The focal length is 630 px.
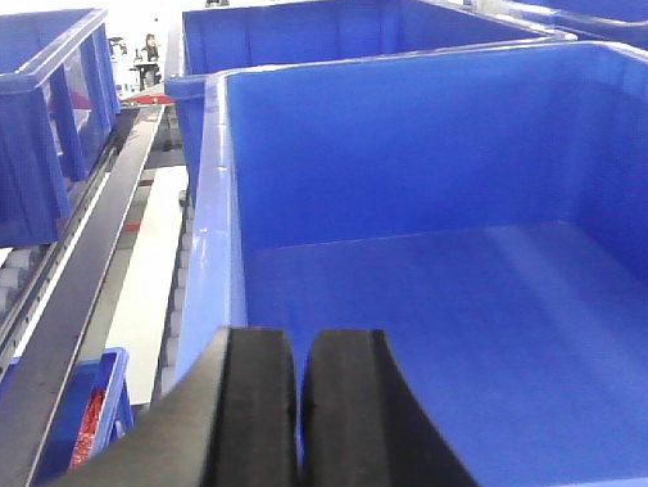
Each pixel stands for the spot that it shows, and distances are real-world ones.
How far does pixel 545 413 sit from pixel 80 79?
622mm

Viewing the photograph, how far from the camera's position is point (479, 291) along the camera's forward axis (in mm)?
502

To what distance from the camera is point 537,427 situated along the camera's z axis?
0.38 meters

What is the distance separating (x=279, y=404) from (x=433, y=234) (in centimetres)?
49.7

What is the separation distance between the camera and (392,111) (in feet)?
1.72

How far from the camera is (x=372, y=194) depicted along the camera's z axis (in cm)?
55.7

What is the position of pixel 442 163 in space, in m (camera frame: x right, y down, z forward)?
(0.101, -0.069, 0.552)

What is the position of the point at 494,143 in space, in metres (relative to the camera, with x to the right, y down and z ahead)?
(0.144, -0.085, 0.549)

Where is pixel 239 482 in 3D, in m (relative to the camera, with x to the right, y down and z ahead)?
(-0.011, 0.030, 0.080)

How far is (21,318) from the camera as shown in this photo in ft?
1.75

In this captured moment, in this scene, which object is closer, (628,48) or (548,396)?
(548,396)

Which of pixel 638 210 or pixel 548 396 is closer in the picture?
pixel 548 396

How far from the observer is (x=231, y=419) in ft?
0.30

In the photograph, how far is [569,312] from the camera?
0.47 meters

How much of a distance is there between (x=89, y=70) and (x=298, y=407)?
2.552ft

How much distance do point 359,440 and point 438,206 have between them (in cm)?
49.7

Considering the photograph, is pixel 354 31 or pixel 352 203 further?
pixel 354 31

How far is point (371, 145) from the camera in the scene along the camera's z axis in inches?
21.06

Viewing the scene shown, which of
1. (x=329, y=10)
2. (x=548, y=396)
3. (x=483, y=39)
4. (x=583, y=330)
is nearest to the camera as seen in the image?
(x=548, y=396)

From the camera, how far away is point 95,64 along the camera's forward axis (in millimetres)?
787

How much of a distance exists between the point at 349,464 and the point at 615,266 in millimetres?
490

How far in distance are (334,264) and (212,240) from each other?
0.970 ft

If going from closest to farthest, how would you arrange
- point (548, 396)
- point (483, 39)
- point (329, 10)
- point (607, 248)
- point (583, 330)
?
point (548, 396)
point (583, 330)
point (607, 248)
point (483, 39)
point (329, 10)
